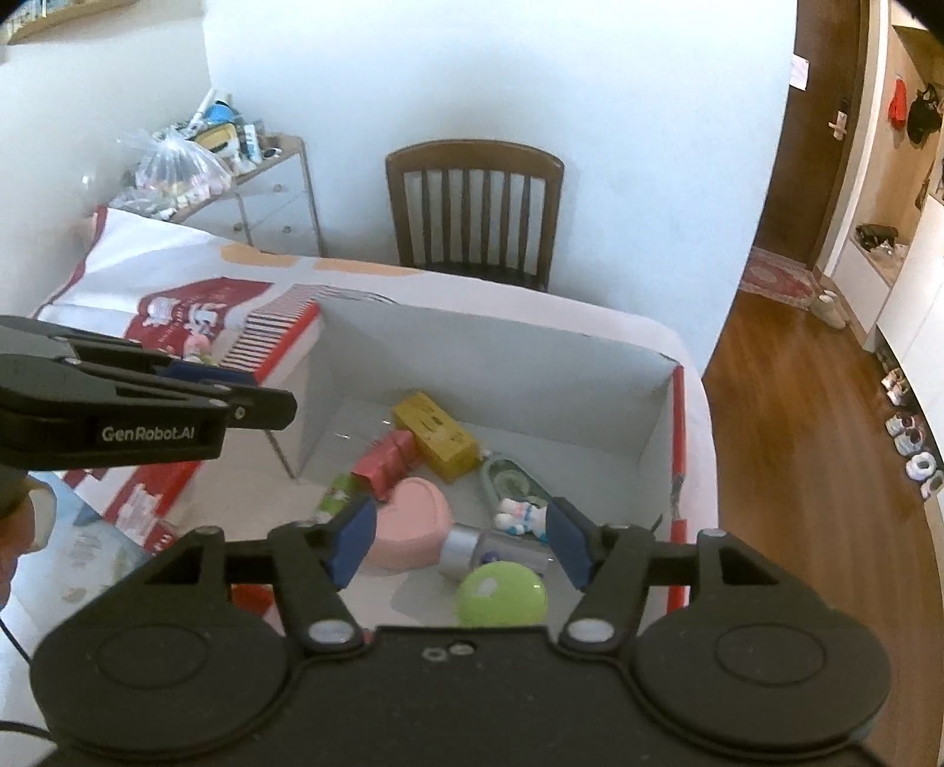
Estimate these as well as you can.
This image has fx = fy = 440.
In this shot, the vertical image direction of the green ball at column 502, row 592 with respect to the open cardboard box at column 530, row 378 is down.
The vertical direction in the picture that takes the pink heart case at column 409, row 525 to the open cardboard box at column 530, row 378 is up.
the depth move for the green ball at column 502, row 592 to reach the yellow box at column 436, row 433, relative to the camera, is farther
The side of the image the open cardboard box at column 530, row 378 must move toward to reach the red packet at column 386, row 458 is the left.
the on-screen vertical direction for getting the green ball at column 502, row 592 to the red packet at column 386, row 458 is up
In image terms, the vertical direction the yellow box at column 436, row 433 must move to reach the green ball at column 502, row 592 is down.
